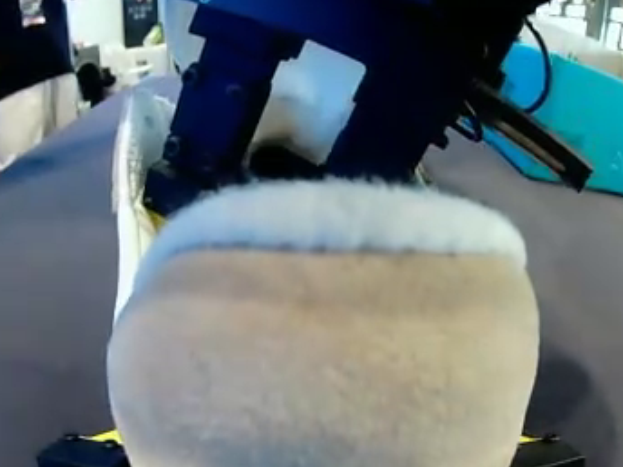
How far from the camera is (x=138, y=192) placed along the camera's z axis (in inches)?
4.03

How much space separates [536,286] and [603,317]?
53 mm

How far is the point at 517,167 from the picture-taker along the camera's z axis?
1.264ft

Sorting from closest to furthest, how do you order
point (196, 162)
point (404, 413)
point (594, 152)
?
point (404, 413) → point (196, 162) → point (594, 152)

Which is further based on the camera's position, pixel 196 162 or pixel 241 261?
pixel 196 162

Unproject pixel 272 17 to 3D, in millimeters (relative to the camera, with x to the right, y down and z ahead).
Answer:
(-9, -50, 78)

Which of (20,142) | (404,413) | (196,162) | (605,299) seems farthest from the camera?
(20,142)

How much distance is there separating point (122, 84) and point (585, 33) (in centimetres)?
705.2

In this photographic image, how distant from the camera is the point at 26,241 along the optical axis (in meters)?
0.239

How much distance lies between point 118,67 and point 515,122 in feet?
15.416

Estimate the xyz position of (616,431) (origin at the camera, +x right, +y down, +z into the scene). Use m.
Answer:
(0.149, 0.090, 0.121)

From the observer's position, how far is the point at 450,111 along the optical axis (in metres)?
0.078

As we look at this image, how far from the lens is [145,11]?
404.9 cm

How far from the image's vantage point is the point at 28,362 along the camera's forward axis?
0.148 metres

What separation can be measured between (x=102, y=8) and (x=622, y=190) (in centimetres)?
509.7

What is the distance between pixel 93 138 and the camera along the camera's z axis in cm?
44.3

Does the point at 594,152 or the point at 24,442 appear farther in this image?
the point at 594,152

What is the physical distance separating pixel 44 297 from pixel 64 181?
0.191 m

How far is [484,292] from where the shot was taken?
0.056 meters

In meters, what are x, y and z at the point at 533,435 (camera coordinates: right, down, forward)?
(0.097, 0.084, 0.127)

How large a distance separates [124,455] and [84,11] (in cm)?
481.4

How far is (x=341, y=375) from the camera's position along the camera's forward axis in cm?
5.0
